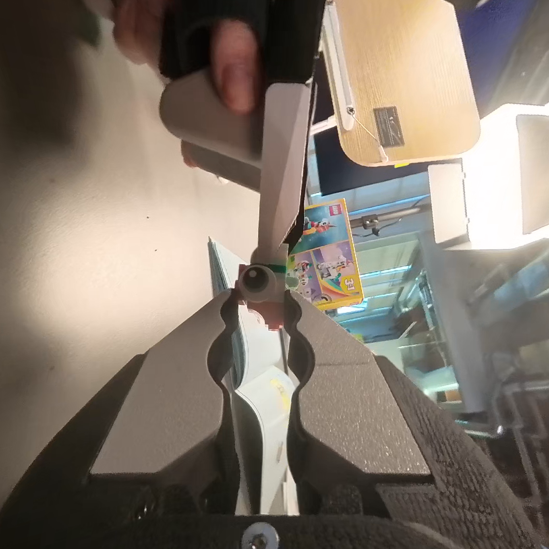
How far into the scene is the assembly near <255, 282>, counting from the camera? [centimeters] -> 13.6
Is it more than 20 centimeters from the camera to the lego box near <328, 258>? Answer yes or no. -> yes
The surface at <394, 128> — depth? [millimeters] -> 571
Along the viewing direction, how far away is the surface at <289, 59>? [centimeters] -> 12.2
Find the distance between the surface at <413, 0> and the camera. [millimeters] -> 635
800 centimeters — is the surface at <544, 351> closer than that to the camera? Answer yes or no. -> yes
